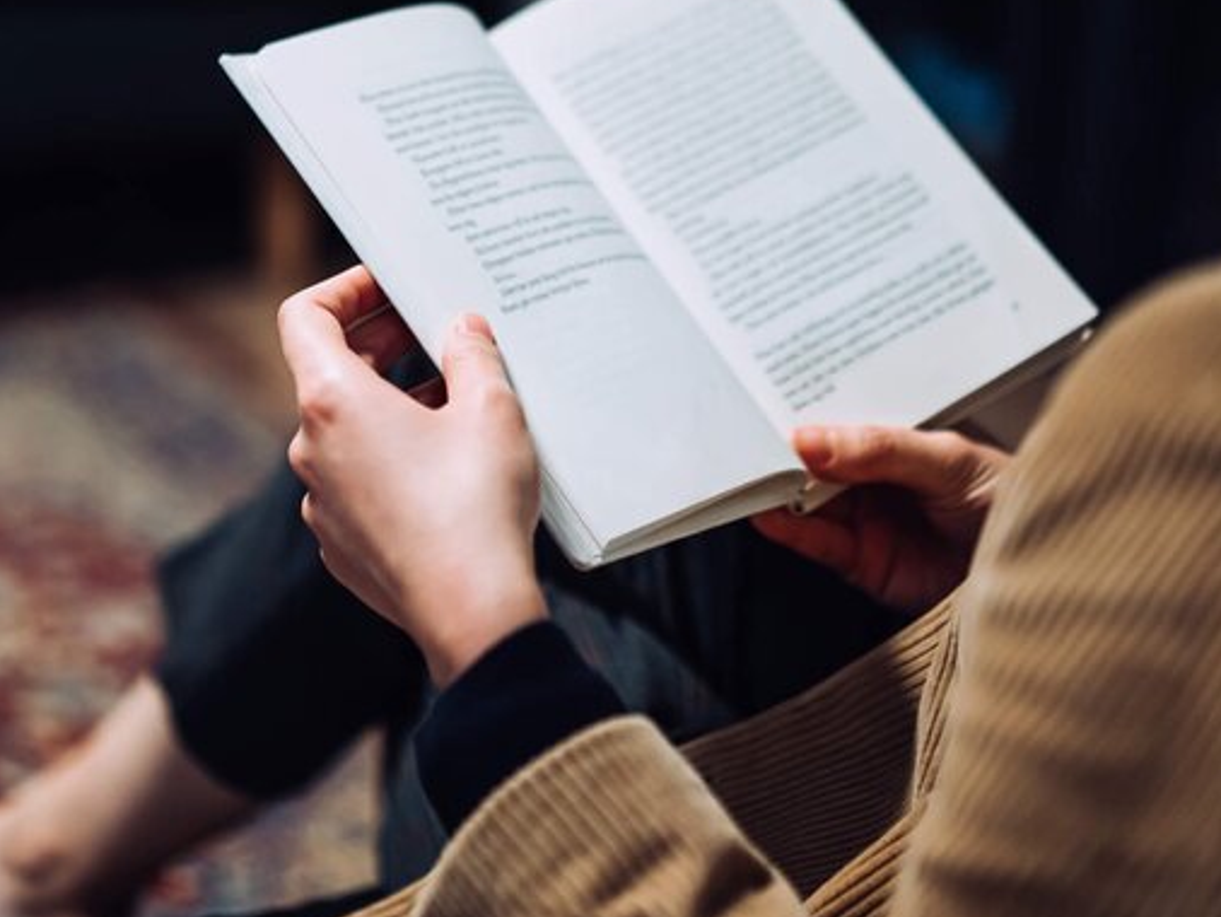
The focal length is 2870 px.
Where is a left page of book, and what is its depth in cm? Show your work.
Position in the image: (515, 266)
Opposite edges: (317, 34), (732, 512)
Size in pixels = sqrt((732 - 317)**2 + (512 - 34)**2) = 633 px
Actual size ~ 20.1 cm
Distance from the camera = focal length * actual size / size in pixels = 2870 * 20.1 / 633 = 91.1 cm
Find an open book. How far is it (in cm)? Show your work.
Position in the image: (672, 220)
Opposite edges: (223, 61), (1055, 358)
Size in pixels = sqrt((1055 - 223)**2 + (358 - 61)**2) = 883 px
Actual size ~ 30.3 cm
Distance from the camera = focal length * actual size / size in pixels = 2870 * 30.3 / 883 = 98.5 cm
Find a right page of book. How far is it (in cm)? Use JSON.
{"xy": [787, 182], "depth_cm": 100.6}
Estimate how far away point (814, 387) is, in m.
0.977
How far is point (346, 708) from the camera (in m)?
1.142
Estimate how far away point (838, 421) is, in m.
0.978
